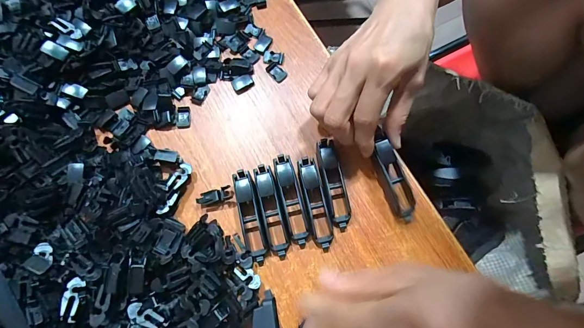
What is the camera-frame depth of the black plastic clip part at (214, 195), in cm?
26.4
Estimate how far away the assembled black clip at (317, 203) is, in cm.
25.7
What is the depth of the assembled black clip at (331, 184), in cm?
26.1
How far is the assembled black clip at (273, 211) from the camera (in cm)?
25.6
